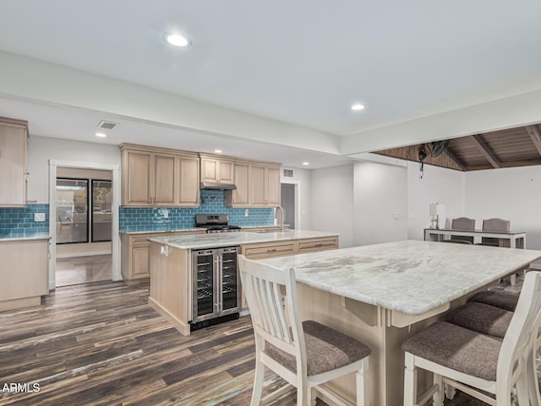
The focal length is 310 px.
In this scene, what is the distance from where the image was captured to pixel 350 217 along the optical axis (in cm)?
717

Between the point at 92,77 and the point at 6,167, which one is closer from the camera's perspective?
the point at 92,77

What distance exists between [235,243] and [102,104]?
5.89ft

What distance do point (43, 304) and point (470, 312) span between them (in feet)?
15.3

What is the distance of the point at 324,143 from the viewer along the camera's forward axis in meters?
4.32

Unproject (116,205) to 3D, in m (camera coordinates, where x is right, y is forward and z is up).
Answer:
(-2.58, 5.20, -0.05)

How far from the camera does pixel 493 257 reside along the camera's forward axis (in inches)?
93.2

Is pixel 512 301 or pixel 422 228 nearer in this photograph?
pixel 512 301

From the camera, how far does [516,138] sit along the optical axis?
5.73 meters

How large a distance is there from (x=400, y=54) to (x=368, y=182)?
4572mm

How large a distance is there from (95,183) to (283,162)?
4898 mm

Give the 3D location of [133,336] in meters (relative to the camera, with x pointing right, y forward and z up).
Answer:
(-1.31, 2.98, -1.28)

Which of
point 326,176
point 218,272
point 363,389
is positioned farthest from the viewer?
point 326,176

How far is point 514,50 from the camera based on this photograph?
2.06 meters

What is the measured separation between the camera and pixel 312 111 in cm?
340

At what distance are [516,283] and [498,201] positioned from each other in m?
2.66

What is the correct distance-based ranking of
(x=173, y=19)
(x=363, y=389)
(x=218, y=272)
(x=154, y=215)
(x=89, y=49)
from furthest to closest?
(x=154, y=215)
(x=218, y=272)
(x=89, y=49)
(x=173, y=19)
(x=363, y=389)

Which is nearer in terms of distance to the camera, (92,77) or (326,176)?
(92,77)

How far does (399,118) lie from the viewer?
3.65m

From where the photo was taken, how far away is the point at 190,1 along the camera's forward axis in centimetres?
161

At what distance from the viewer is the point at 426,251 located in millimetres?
2702

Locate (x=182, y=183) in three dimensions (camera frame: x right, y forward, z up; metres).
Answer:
(-1.61, 5.64, 0.37)

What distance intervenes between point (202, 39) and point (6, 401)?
8.68ft
